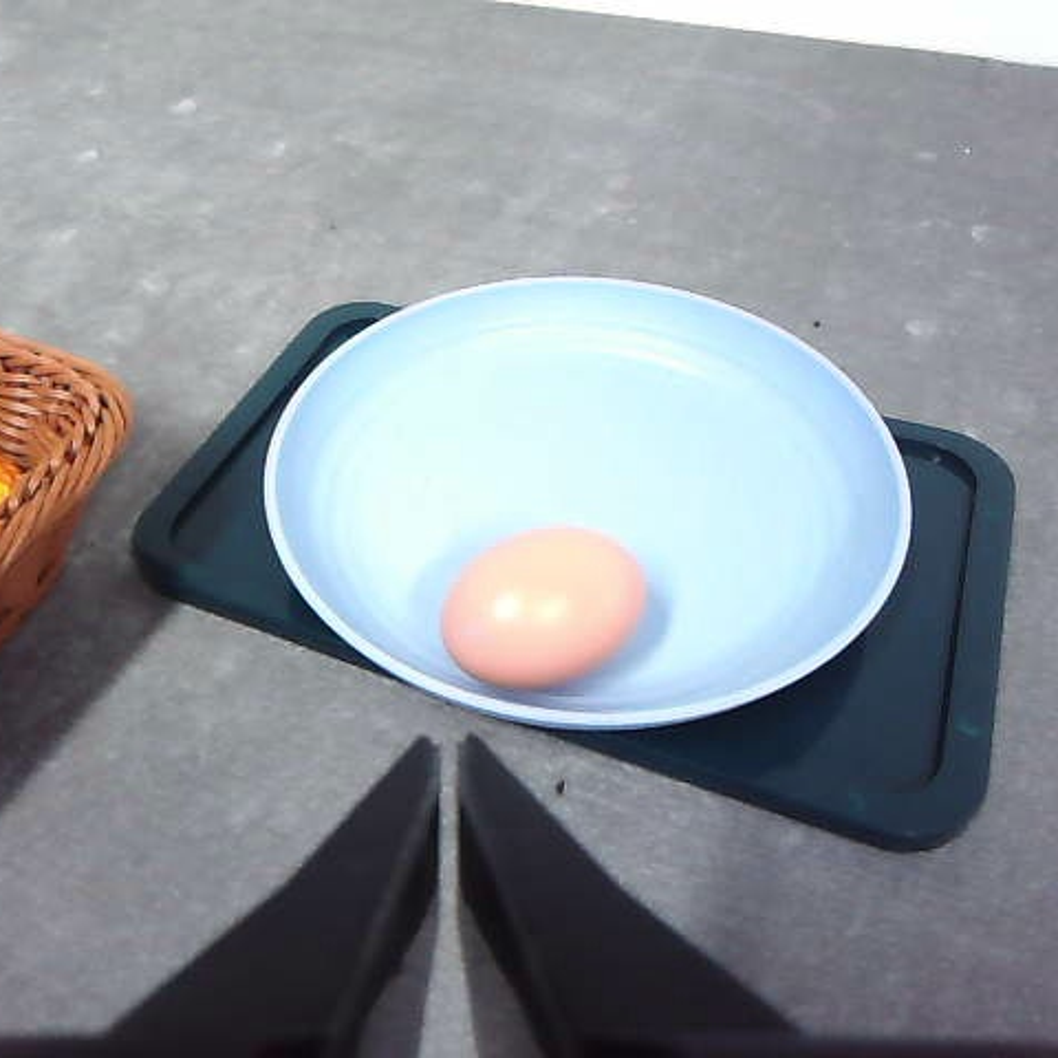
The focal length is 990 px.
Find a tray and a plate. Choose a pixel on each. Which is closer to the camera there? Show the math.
Tray: at (869, 750), depth ≈ 27.3 cm
Plate: at (642, 413), depth ≈ 36.1 cm
Depths: 27.3 < 36.1
Closer: tray
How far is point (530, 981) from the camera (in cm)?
7.1
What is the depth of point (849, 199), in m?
0.476
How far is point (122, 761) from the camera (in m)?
0.284
